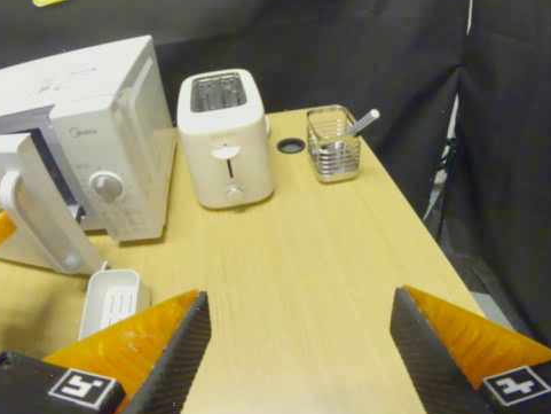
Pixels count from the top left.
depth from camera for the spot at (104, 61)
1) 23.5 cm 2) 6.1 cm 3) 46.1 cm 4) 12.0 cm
3
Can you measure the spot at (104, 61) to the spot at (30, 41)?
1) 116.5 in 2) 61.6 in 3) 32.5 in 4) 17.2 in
4
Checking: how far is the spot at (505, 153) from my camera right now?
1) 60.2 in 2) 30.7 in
2
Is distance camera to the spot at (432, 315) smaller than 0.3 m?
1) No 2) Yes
2
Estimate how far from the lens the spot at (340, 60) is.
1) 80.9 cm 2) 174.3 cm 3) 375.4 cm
1
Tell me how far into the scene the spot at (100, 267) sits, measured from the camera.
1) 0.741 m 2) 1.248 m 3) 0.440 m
3
